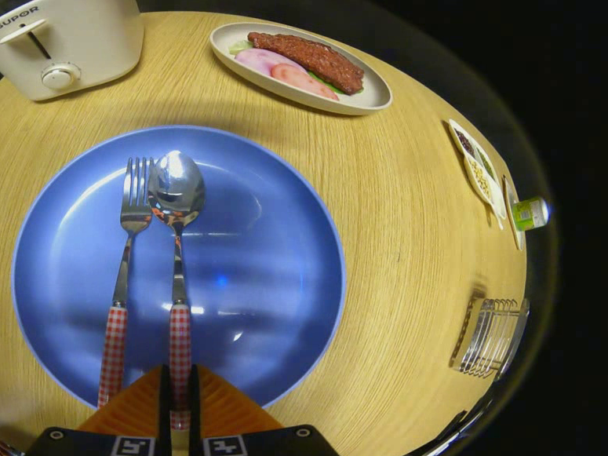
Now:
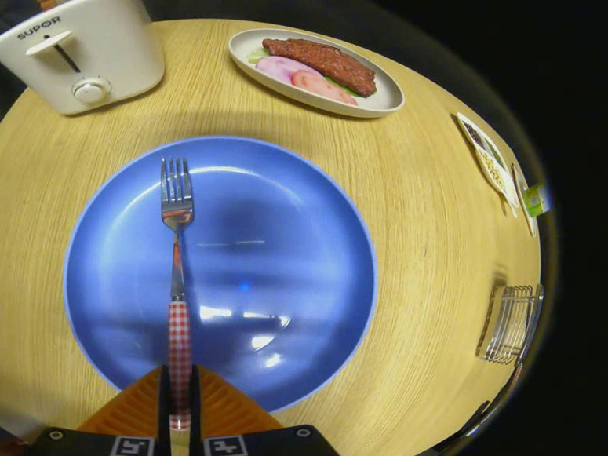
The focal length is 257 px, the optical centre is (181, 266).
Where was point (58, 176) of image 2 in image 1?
[19, 162]
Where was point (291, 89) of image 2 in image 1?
[269, 81]
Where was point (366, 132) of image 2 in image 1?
[345, 129]
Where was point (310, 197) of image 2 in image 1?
[278, 192]
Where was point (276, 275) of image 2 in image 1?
[235, 271]
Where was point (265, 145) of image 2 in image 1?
[232, 135]
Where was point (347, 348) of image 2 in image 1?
[314, 353]
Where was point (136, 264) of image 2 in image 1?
[88, 255]
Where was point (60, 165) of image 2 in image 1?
[23, 150]
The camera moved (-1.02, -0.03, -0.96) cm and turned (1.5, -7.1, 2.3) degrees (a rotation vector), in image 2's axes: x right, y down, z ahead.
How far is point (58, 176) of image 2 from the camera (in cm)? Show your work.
Same point in image 1: (19, 162)
Lens distortion: too large to triangulate
Depth ≈ 21.1 cm
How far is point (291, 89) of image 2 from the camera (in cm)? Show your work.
Same point in image 1: (269, 81)
Lens distortion: too large to triangulate
Depth ≈ 15.3 cm
